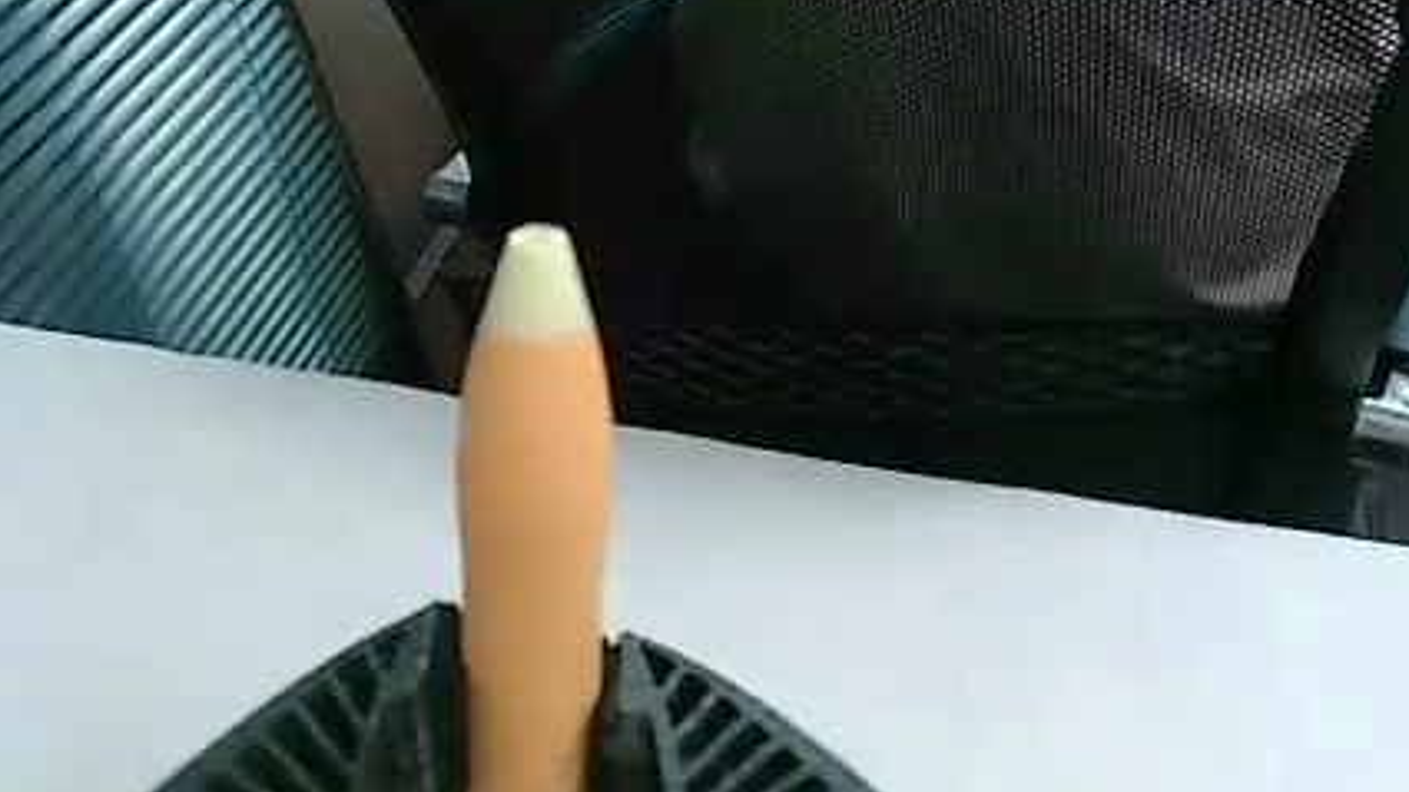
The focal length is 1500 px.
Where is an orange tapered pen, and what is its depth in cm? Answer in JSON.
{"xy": [535, 415], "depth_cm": 11.7}
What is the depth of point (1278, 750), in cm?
40.7
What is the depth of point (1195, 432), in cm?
68.8
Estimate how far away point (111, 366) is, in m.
0.582
